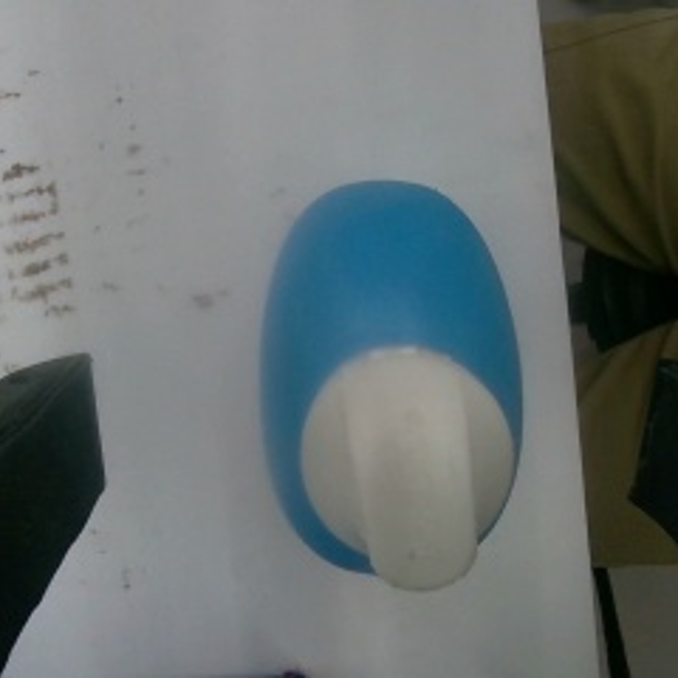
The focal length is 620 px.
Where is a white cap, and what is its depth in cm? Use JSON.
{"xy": [405, 459], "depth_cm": 8.6}
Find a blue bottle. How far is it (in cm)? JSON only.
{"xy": [391, 283], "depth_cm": 11.1}
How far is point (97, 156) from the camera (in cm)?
27.9
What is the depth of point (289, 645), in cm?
29.6
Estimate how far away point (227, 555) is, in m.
0.29
